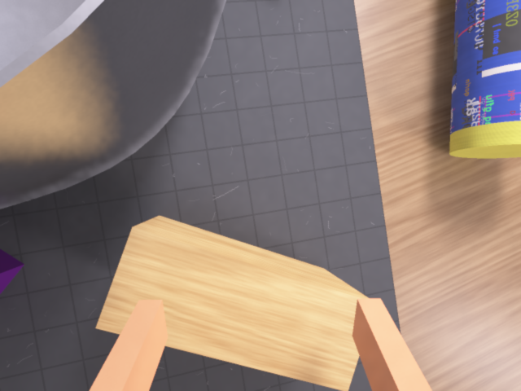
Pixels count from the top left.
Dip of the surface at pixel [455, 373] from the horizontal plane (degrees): 0
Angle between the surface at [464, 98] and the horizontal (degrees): 87
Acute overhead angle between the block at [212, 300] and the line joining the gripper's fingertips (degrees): 19
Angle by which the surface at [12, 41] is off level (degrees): 0
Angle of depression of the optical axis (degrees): 81
